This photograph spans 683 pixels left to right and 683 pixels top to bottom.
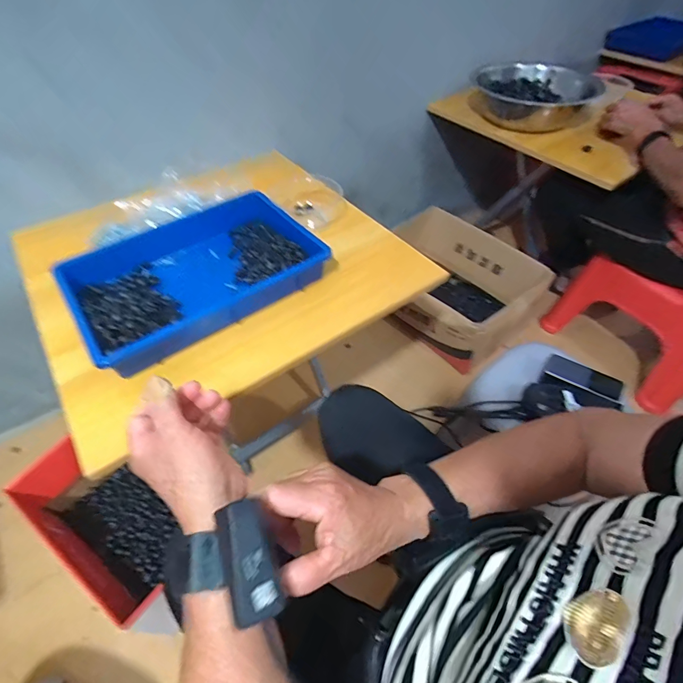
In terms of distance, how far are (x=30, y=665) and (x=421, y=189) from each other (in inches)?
70.09

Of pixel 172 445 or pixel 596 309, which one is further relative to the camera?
pixel 596 309

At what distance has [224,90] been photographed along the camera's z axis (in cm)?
95.4

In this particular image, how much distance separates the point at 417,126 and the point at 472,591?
4.984ft

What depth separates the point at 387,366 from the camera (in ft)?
3.901

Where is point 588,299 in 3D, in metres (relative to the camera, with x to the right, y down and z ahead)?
(0.703, -0.119, 1.097)

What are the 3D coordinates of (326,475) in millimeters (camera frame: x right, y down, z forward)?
(-12, 103, 297)

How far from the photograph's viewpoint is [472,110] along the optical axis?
109.2 centimetres

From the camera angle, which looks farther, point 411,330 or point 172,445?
point 411,330

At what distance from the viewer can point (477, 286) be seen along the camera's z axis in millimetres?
1293

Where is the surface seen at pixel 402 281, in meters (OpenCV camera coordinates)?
(0.108, -0.107, 0.684)

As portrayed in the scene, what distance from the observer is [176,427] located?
0.302 m

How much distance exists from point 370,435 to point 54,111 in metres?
0.784

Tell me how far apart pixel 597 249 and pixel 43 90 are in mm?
1251

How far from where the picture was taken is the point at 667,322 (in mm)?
952

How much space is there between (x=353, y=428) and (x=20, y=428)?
3.317ft

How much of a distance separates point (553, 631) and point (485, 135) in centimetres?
120.3

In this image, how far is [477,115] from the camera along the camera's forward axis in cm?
109.1

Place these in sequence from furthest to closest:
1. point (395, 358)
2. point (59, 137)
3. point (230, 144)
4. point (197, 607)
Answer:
point (395, 358) → point (230, 144) → point (59, 137) → point (197, 607)

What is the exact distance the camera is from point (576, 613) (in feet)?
0.650

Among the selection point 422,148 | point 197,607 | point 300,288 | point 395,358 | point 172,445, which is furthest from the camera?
point 422,148

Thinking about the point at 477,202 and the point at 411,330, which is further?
the point at 477,202

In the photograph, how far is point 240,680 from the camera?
23.2 centimetres
